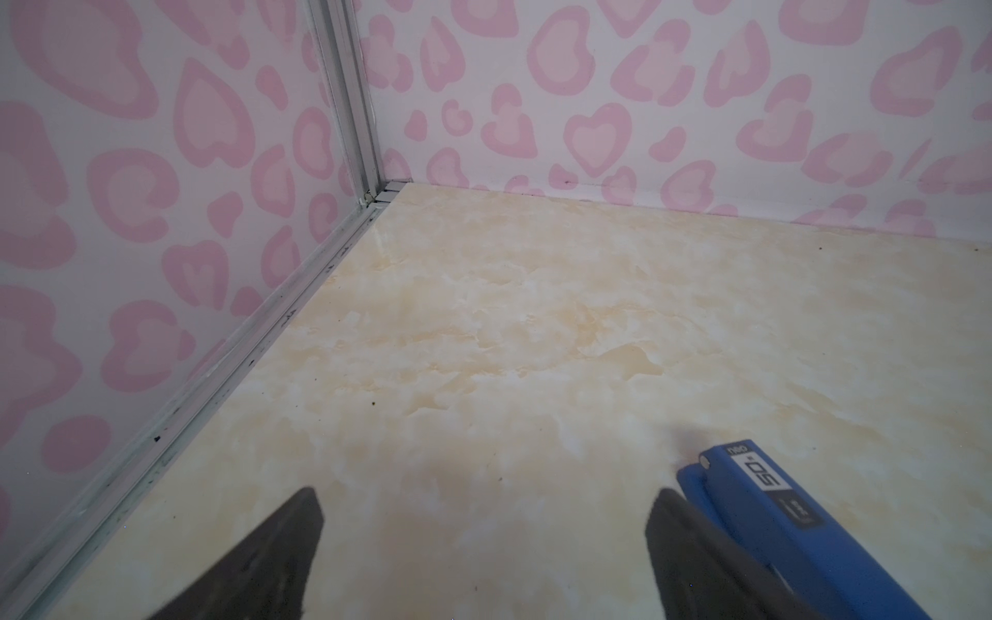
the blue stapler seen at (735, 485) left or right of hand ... right
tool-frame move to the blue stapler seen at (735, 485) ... 4.7 inches to the right, 2.1 inches down and 1.9 inches forward
